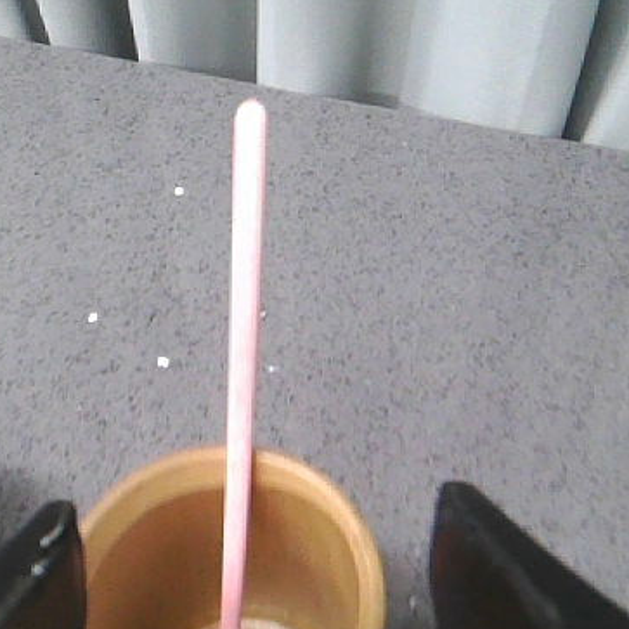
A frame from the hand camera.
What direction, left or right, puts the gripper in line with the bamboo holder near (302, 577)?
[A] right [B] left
[A]
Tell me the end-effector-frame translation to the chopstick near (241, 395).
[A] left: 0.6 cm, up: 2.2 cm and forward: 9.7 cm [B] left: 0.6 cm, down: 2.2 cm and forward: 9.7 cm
[B]
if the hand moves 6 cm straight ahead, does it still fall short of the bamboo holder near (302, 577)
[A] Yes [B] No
[A]
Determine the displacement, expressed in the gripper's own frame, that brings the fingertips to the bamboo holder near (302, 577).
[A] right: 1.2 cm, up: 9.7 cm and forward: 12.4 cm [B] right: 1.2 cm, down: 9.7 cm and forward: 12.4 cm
[B]
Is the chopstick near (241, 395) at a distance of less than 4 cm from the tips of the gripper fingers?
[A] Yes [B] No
[B]
